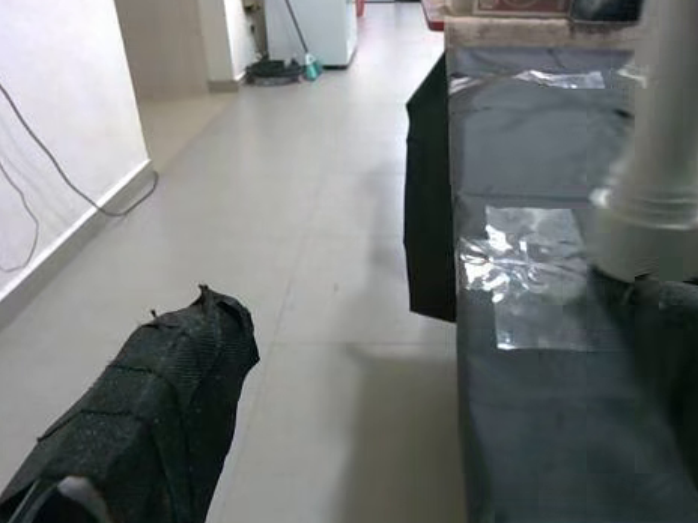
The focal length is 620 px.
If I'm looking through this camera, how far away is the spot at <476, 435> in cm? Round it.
22 centimeters
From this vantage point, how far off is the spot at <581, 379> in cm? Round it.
25 centimeters
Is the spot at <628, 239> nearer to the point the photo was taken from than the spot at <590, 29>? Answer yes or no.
yes
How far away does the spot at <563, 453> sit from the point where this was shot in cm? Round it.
21 centimeters
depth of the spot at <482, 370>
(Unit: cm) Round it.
25 centimeters
